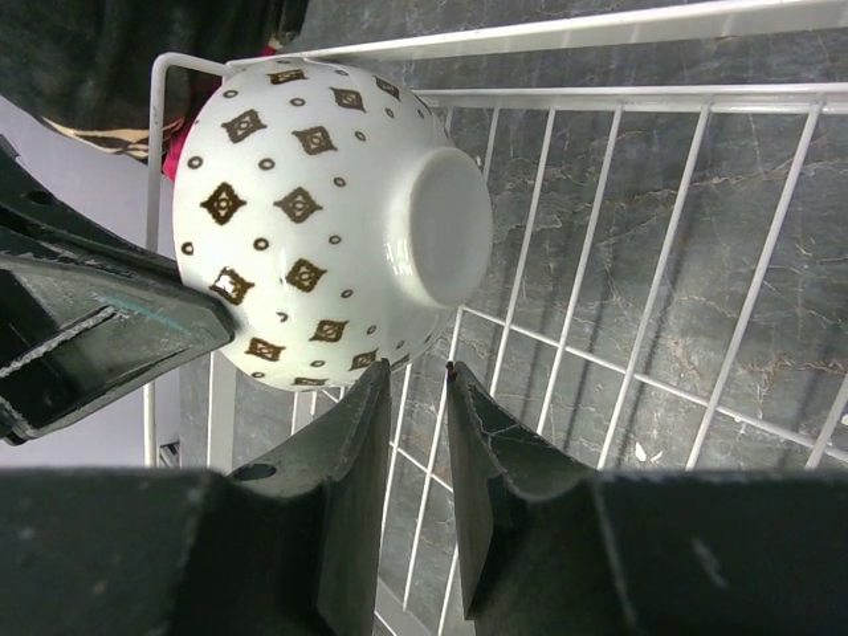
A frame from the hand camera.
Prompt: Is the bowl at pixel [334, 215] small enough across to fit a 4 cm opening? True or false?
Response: false

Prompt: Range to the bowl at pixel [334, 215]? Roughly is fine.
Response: 13 cm

